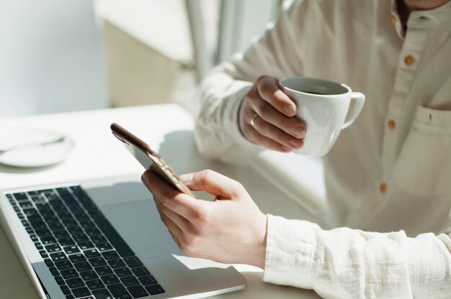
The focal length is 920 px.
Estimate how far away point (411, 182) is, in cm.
129.0
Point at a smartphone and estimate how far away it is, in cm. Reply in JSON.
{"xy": [149, 158], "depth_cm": 97.6}
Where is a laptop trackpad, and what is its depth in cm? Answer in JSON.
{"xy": [142, 228], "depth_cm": 116.3}
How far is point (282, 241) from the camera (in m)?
1.060
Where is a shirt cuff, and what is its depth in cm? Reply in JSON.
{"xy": [289, 251], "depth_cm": 106.0}
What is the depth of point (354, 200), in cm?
143.3
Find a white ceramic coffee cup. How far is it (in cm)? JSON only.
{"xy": [322, 110], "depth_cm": 109.9}
